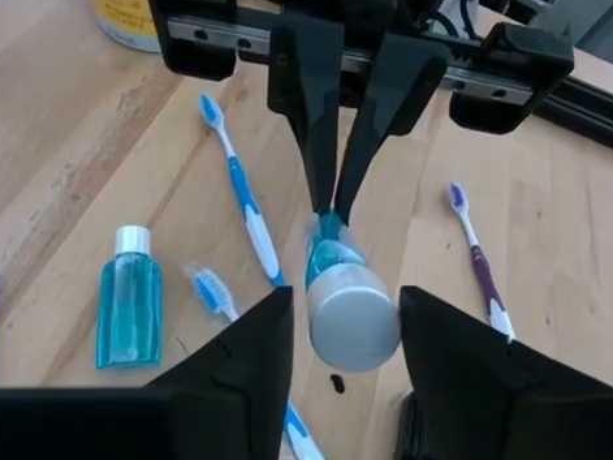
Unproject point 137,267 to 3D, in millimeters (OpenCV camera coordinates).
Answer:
(-108, 24, 267)

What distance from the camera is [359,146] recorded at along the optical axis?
0.165m

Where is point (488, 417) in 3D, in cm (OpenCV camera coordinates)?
(2.8, 2.8, 6.3)

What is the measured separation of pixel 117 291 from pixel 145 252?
0.102 ft

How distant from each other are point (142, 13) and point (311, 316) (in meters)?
0.353

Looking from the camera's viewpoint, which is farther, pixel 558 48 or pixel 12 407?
pixel 558 48

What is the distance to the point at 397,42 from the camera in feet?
0.545

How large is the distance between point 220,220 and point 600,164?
0.430 meters

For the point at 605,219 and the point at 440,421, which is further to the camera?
the point at 605,219

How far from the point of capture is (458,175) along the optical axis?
15.98 inches

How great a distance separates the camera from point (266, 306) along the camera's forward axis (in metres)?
0.089

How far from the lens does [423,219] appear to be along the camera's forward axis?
14.50 inches

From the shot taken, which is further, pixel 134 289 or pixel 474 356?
pixel 134 289

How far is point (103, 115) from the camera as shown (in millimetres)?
342

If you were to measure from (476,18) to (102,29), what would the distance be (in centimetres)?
46.1

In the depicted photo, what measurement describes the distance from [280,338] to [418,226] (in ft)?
0.992

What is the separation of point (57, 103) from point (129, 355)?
222 millimetres

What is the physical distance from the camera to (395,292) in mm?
325

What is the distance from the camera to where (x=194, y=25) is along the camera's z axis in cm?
18.5

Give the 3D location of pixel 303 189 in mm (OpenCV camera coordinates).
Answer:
(-2, -34, 352)

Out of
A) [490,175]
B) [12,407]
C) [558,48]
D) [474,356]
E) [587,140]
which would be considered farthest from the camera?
[587,140]

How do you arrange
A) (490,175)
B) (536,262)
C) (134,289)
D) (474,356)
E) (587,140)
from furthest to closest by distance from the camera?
(587,140) > (490,175) > (536,262) > (134,289) > (474,356)

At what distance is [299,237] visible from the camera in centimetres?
32.9
